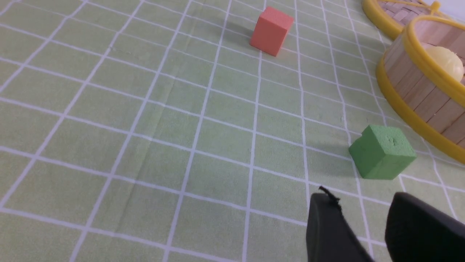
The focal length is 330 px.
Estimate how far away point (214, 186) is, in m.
0.236
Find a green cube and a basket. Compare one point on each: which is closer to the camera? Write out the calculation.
Green cube: at (381, 151), depth ≈ 27.0 cm
Basket: at (423, 94), depth ≈ 35.2 cm
Comparison: 27.0 < 35.2
Answer: green cube
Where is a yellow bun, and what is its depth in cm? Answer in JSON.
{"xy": [444, 57], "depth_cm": 37.8}
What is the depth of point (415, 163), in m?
0.325
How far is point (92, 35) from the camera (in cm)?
30.7
